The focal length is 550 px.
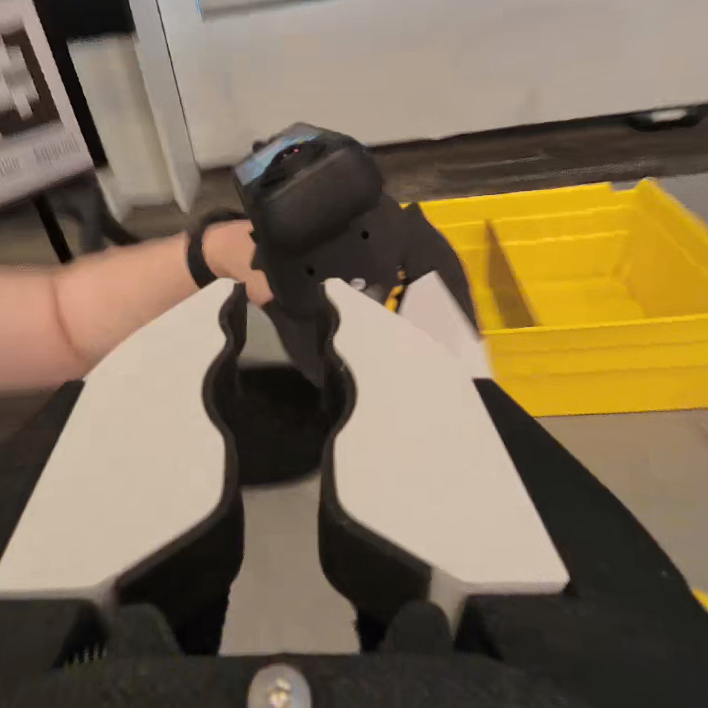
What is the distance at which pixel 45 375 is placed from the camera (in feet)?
1.360

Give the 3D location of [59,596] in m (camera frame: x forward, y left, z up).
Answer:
(0.061, 0.034, -0.027)

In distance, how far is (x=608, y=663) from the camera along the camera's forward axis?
0.062 m

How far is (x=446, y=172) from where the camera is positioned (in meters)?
2.626

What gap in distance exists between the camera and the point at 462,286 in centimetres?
26.3

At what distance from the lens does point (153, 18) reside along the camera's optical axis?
2.319 metres

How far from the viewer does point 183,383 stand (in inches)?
3.62

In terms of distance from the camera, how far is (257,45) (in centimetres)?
253.0

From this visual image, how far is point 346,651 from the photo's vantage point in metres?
0.349

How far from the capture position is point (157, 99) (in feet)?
7.597
